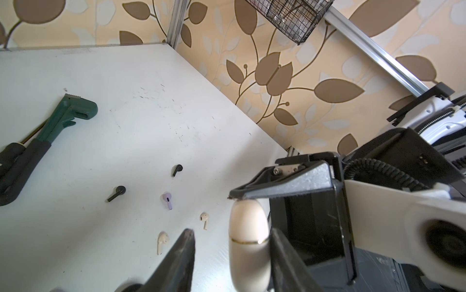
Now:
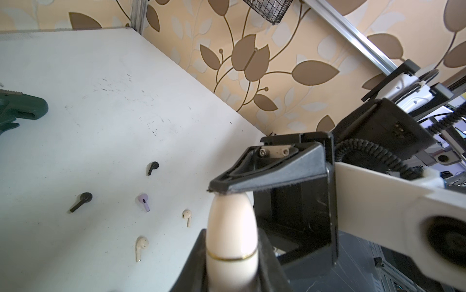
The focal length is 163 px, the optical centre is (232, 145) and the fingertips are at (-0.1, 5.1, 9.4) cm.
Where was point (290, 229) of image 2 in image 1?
[305, 244]
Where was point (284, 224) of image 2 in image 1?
[299, 239]
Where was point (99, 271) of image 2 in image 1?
[126, 258]
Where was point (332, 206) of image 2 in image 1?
[342, 220]
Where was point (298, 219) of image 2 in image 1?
[312, 233]
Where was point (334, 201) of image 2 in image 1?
[345, 216]
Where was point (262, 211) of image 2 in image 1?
[279, 225]
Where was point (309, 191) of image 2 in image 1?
[319, 206]
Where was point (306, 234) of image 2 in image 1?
[320, 247]
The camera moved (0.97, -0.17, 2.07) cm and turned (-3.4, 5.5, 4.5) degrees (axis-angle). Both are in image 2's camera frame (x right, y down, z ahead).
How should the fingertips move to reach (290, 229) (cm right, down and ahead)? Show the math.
Same point in image 1: (305, 244)
Lens distortion: small
Without the rotation = (305, 244) rotated by (3.4, -5.5, -4.5) degrees = (292, 223)
Shift in y = 223 - 229 = -6 px, too small to triangulate
Estimated depth ≈ 13.9 cm
Right of the camera ≈ 4.9 cm
Down from the camera ≈ 6.6 cm
From the fingertips = (right, down, depth) - fingertips = (4.9, 6.6, 13.9) - (-0.1, 5.1, 9.4) = (5.0, 1.5, 4.5) cm
If I closed now, would that point be between the fingertips? no
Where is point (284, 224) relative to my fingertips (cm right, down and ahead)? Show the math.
Same point in image 1: (299, 239)
Lens distortion: small
Without the rotation = (299, 239) rotated by (3.4, -5.5, -4.5) degrees = (286, 219)
Shift in y = 219 - 224 = -5 px, too small to triangulate
Estimated depth ≈ 14.4 cm
Right of the camera ≈ 4.6 cm
Down from the camera ≈ 6.5 cm
From the fingertips = (right, down, depth) - fingertips = (4.6, 6.5, 14.4) - (-0.1, 5.1, 9.4) = (4.7, 1.4, 5.0) cm
If I closed now, would that point be between the fingertips? no
